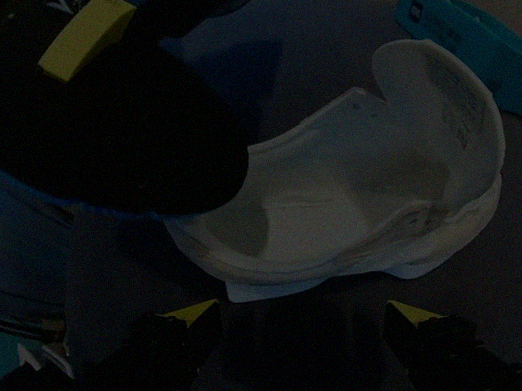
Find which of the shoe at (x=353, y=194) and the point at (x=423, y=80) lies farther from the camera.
The shoe at (x=353, y=194).
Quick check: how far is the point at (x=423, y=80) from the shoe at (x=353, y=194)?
Approx. 10.7 centimetres.
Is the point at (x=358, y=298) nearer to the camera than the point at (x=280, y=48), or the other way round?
The point at (x=358, y=298).
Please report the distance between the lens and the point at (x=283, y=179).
Approx. 15.9 centimetres.
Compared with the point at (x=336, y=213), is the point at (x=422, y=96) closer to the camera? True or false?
True.
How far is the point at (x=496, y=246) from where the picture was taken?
Approx. 14.6 centimetres.
